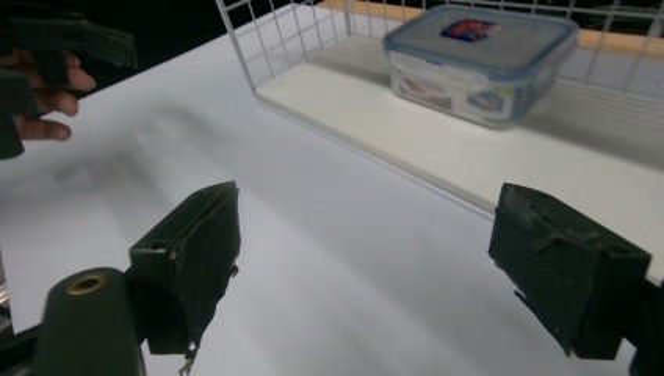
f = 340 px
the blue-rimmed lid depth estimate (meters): 0.230
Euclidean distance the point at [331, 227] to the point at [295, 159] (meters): 0.086
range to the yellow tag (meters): not visible
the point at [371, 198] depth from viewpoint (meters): 0.248
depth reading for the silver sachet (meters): not found
